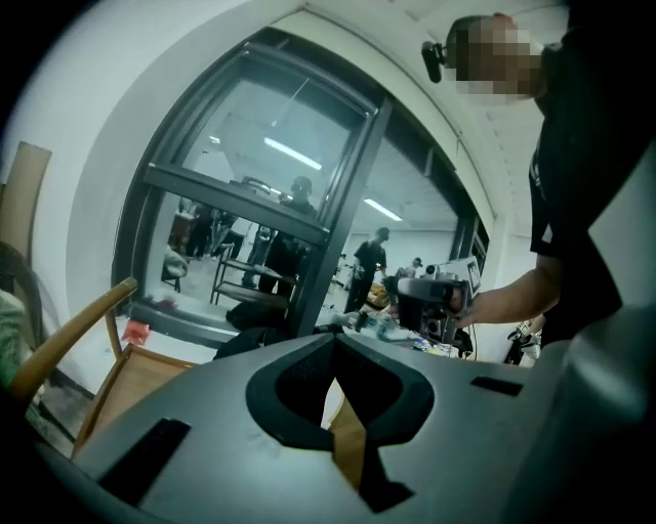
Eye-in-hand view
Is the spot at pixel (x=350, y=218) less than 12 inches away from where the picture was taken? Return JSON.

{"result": false}

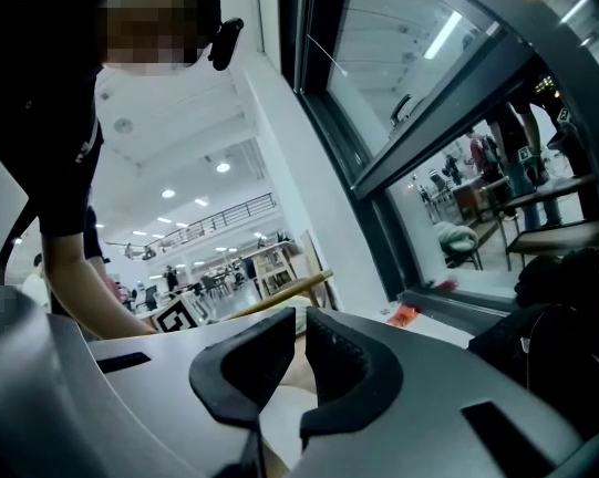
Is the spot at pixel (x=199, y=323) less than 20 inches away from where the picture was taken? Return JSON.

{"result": true}

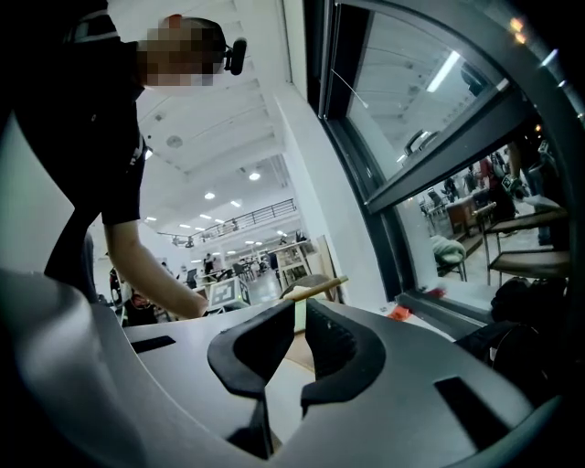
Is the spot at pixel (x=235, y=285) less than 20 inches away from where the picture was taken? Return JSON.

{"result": true}

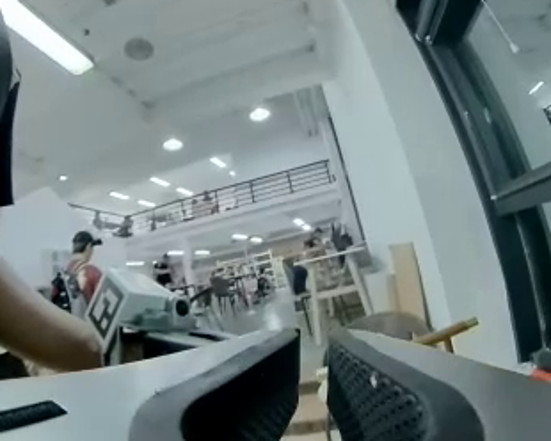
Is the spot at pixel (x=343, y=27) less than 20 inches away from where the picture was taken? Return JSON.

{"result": false}

